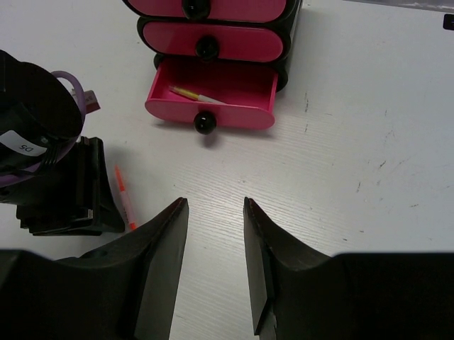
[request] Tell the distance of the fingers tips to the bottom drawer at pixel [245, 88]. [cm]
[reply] 29.8 cm.
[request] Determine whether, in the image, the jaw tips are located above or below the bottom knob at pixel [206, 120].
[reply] Below.
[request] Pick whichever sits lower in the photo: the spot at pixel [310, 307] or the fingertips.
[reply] The spot at pixel [310, 307].
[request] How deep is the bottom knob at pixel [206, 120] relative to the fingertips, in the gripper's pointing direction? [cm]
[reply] 19.9 cm.
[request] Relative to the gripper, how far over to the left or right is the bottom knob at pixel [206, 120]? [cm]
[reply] Left: 2.2 cm.
